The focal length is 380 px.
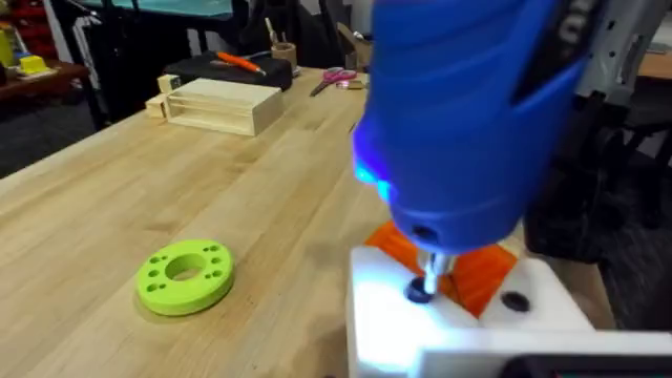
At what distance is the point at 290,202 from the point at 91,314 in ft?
0.798

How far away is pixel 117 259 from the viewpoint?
406 mm

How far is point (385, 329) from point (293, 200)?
407mm

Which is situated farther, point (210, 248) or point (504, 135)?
point (210, 248)

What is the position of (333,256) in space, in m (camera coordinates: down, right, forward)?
(0.069, 0.000, 0.412)

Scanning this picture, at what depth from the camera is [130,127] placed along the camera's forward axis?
2.287 ft

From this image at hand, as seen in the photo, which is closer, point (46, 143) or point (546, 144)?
point (546, 144)

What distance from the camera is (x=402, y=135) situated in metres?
0.099

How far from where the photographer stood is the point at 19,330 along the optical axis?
1.091 feet

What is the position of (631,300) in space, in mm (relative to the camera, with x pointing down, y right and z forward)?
(362, 1003, 1284)

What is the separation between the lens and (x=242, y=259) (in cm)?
40.7

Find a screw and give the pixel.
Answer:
(419, 292)

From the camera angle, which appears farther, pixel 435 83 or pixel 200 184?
pixel 200 184

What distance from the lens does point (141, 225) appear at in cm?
45.7

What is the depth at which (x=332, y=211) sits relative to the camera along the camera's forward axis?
0.480 metres

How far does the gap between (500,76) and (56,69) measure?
1.672 metres

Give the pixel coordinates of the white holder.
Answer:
(462, 319)

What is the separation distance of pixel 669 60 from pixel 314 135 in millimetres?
1313

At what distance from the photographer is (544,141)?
10.0 cm
